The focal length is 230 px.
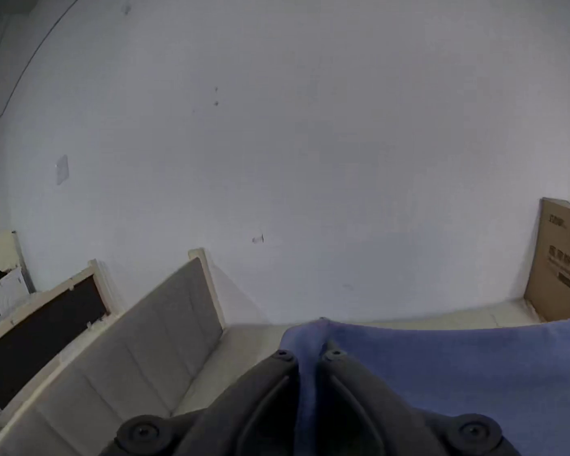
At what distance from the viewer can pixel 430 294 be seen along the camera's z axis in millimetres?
803

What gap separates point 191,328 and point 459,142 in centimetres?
121.0

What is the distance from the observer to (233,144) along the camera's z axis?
32.54 inches

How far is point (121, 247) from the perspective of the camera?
3.615 feet

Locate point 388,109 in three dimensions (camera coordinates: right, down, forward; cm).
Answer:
(34.4, -41.6, 67.7)

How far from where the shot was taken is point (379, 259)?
32.25 inches

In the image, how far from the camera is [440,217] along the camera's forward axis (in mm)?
726

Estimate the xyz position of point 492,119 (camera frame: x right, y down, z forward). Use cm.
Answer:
(76.8, -44.2, 57.1)

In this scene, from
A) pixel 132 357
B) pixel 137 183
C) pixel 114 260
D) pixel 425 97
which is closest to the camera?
pixel 132 357

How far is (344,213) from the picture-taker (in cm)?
80.7

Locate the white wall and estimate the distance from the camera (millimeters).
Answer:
(319,123), 744 millimeters

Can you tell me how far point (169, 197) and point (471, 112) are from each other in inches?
49.89

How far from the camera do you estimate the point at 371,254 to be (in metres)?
0.82

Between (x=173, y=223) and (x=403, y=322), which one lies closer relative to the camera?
(x=403, y=322)

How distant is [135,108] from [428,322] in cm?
162.6

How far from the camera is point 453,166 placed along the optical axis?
66.9cm

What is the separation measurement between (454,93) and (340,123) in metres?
0.45

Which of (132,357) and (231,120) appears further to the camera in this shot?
(231,120)
